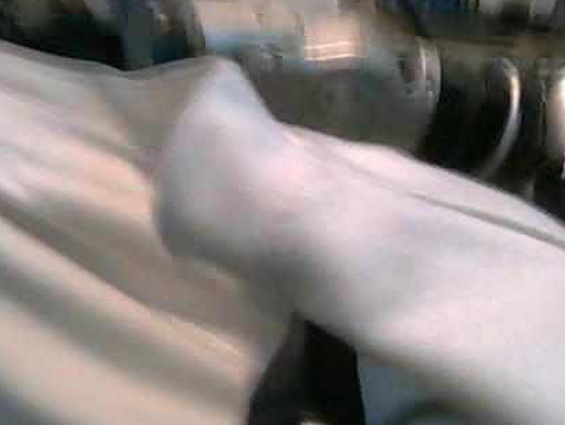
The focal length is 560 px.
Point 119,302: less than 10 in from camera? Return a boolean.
True
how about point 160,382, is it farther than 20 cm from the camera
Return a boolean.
False
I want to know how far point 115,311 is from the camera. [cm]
10.6 cm
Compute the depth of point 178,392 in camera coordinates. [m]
0.102 m
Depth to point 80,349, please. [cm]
10.9 cm
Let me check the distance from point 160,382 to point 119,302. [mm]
17 mm
